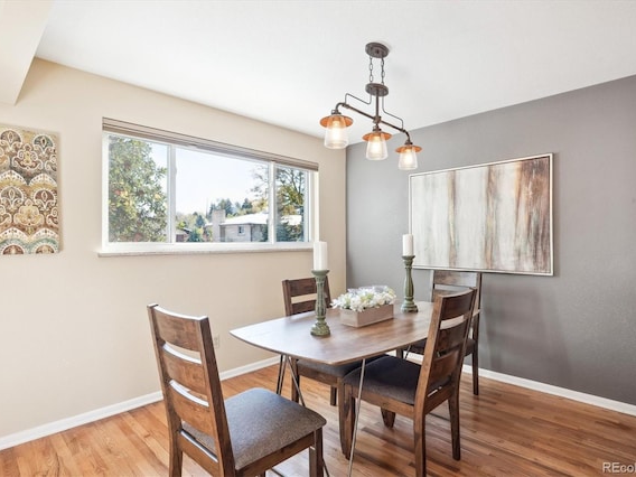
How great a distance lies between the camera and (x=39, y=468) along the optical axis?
1.95 m

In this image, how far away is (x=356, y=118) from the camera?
3.34 m

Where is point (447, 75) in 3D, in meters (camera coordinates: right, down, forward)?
(0.90, -1.13, 2.53)

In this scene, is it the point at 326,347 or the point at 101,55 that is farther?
the point at 101,55

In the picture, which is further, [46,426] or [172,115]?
[172,115]

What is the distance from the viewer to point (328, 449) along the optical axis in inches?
83.3

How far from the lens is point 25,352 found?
2.23 m

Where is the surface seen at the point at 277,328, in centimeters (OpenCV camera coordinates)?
(-22, 48, 194)

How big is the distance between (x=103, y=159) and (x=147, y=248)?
0.70 m

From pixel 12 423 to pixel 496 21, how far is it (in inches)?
141

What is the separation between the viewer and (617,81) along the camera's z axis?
2.59 metres

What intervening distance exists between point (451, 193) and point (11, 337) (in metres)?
3.47

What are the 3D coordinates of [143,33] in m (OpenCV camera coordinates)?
(-0.97, -1.14, 2.02)

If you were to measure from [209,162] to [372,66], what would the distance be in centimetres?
163

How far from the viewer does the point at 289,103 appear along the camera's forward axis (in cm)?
307

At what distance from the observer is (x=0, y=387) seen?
2.15 m

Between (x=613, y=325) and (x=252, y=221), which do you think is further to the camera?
(x=252, y=221)

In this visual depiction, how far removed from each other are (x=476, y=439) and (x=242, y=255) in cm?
228

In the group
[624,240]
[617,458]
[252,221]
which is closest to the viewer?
[617,458]

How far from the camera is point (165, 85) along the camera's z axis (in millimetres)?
2701

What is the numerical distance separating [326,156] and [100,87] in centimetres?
230

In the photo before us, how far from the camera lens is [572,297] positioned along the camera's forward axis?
2.78 m

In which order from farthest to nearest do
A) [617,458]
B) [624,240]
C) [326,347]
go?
[624,240], [617,458], [326,347]
